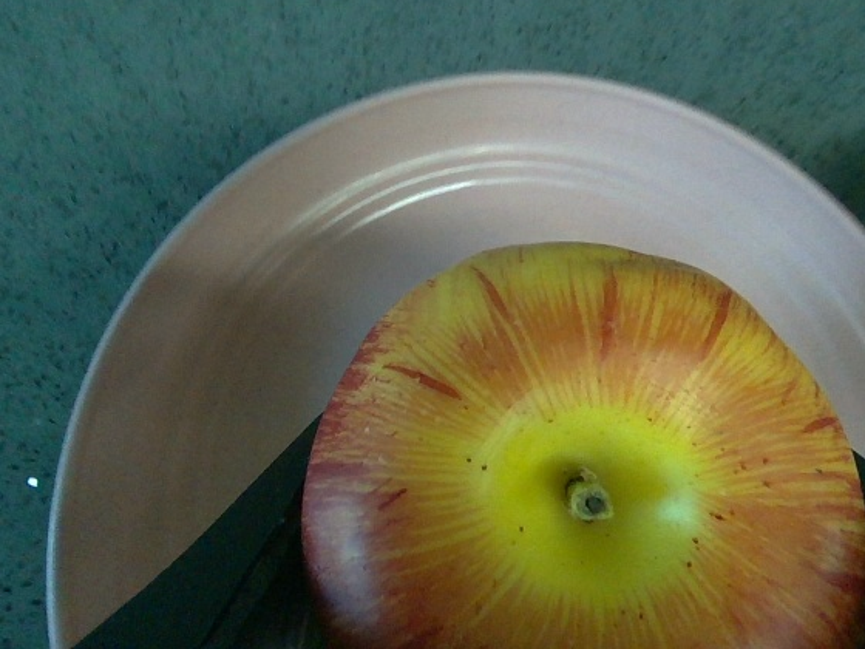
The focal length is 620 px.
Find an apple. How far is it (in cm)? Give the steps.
Position in the image: (575, 451)
Endpoints: (314, 445), (848, 445)
Apparent span = 848 - 314 = 534 px
Actual span ~ 6.2 cm
Distance = focal length * actual span / apparent span = 620 * 6.2 / 534 = 7.2 cm
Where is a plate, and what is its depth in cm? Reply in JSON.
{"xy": [232, 339], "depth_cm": 15.4}
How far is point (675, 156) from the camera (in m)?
0.169
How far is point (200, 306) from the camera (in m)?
0.150
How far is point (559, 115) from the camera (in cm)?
17.2
